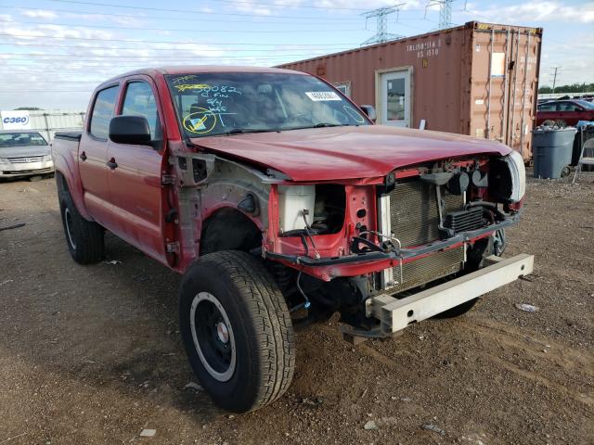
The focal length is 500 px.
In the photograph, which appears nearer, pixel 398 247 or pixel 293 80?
pixel 398 247

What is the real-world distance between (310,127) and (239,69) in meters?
0.84

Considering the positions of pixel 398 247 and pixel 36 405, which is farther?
pixel 36 405

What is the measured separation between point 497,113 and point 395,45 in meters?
2.79

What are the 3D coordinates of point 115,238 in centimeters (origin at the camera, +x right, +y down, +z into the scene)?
(-251, 22, 693)

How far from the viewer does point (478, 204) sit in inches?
118

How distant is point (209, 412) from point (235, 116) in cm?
197

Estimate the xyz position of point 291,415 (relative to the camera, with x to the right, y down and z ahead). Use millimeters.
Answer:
(-29, 1083, 2807)

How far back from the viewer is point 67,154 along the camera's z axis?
559cm

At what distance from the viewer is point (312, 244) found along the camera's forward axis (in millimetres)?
2395

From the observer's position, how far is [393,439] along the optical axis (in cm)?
256

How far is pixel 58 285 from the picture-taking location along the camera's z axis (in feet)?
16.9

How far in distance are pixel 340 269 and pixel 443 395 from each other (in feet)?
3.87

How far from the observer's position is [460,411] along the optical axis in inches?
109

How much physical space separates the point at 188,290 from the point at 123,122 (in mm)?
1181

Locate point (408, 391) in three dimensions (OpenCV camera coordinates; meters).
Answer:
(0.67, 1.01, 2.99)

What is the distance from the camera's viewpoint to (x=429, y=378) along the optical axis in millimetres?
3115

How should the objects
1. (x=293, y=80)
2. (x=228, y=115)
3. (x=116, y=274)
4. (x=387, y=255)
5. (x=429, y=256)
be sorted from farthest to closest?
(x=116, y=274), (x=293, y=80), (x=228, y=115), (x=429, y=256), (x=387, y=255)

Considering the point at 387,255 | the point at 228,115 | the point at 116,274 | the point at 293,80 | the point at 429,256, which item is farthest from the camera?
the point at 116,274

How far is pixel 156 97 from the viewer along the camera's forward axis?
3553mm

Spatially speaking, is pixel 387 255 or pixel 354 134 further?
pixel 354 134

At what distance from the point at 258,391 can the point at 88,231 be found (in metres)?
3.79

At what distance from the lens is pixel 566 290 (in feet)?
14.1
